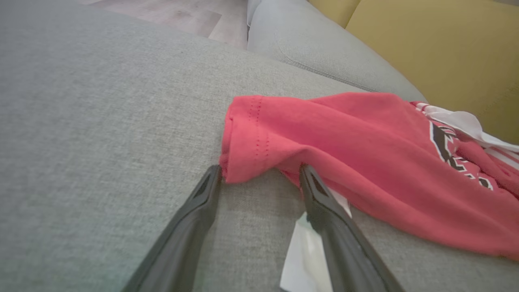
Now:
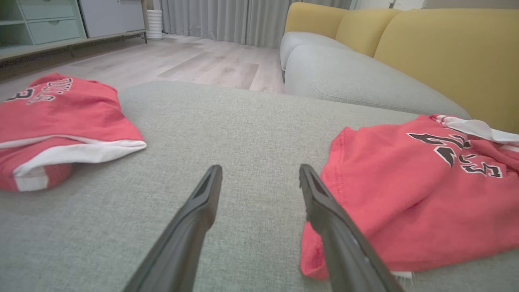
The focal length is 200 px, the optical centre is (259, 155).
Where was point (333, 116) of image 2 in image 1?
[293, 86]
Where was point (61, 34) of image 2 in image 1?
out of view
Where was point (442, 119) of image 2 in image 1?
[422, 107]
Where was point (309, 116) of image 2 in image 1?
[257, 81]
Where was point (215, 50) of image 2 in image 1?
out of view
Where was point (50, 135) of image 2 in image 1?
out of view
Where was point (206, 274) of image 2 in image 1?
out of view
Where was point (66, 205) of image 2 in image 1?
out of view
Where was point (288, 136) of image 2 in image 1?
[212, 112]
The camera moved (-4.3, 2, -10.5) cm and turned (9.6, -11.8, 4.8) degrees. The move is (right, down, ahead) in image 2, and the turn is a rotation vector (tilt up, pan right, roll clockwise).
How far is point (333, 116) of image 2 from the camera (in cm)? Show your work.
Match in image 1: (293, 86)
Lens distortion: small
Without the rotation = (293, 86) rotated by (-9.6, 11.8, -4.8) degrees = (330, 115)
Disparity in x = 330 - 333 = -3 px, too small to triangulate
Depth by eye ~ 33.1 cm
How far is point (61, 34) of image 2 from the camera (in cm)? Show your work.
Match in image 1: out of view, so can't triangulate
Depth by eye ~ 141.3 cm
